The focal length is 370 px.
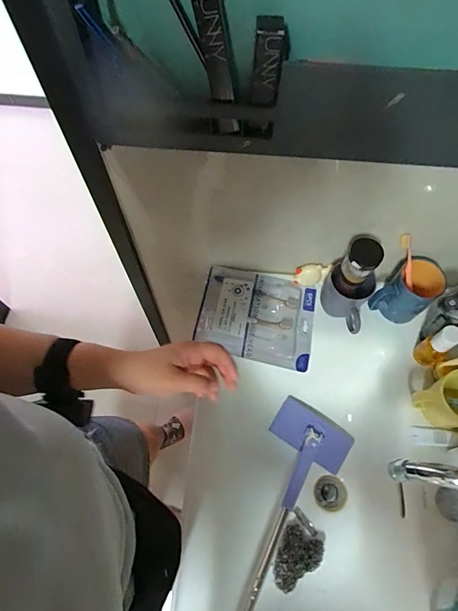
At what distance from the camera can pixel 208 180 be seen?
0.64 metres

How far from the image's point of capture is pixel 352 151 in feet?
1.30

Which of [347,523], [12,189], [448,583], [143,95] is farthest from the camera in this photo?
[12,189]

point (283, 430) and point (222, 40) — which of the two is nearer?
point (222, 40)

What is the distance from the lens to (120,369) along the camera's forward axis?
415mm

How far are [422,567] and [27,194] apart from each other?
235.0 centimetres

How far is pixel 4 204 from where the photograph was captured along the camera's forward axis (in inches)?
83.19

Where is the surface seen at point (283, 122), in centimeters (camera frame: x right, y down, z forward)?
(5.3, -17.9, 36.6)

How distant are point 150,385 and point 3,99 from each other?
2.22 meters

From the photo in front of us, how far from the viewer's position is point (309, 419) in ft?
2.56

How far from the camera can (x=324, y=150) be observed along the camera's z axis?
39.8cm

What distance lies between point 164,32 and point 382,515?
782mm

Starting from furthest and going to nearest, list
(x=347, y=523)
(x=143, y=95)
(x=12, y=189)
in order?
(x=12, y=189)
(x=347, y=523)
(x=143, y=95)

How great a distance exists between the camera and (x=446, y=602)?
0.55 metres

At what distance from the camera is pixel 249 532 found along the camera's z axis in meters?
0.65

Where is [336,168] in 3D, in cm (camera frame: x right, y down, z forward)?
(17.6, -22.5, 61.2)

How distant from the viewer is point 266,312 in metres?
0.74

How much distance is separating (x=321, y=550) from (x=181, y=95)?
0.74 meters

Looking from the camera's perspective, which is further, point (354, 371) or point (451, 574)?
point (354, 371)

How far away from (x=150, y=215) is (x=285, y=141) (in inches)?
13.35

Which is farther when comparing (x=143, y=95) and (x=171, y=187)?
(x=171, y=187)

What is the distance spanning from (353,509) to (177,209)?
65.0 cm

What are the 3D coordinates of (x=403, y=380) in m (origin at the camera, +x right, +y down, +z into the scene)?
(0.325, 0.139, 0.698)
